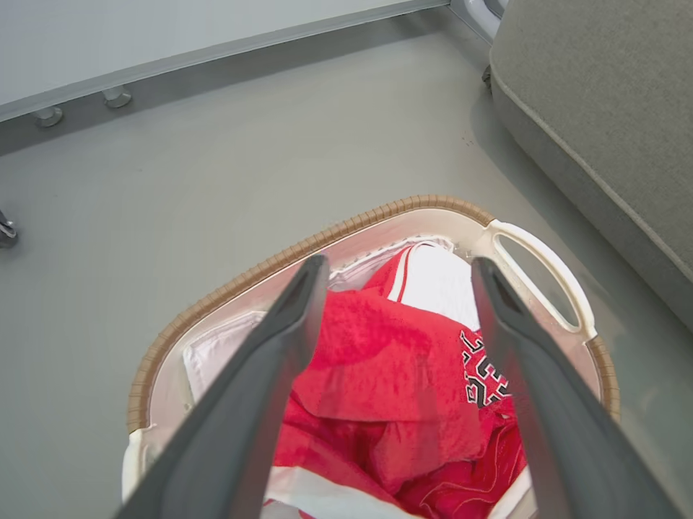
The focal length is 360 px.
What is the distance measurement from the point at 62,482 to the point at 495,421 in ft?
1.282

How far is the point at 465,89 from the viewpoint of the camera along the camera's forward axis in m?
0.560

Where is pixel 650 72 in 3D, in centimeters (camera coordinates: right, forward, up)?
(25.0, 24.9, 15.5)

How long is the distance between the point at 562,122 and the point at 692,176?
0.135 meters

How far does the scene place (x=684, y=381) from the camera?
0.354m

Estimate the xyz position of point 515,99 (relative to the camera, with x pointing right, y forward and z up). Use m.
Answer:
(0.202, 0.392, 0.192)

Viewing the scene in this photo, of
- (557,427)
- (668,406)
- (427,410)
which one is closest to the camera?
(557,427)

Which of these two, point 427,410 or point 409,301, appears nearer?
point 427,410

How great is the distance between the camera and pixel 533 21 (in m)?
0.330

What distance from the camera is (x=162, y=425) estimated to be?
0.772ft

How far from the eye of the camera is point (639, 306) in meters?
0.392

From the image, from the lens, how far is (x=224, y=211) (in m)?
0.465

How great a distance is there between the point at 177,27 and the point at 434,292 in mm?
465

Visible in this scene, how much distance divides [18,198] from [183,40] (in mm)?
293

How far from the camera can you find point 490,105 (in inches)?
21.36

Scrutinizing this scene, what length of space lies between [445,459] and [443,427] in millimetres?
23

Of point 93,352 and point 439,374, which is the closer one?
point 439,374

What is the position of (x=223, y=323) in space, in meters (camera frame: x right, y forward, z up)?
(-0.089, 0.272, -0.047)

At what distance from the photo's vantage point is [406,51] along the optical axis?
23.74 inches

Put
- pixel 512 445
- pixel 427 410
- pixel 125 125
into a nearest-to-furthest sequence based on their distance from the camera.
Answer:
pixel 427 410 → pixel 512 445 → pixel 125 125

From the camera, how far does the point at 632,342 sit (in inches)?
14.76

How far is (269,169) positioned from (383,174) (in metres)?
0.156

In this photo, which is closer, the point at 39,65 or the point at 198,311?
the point at 198,311
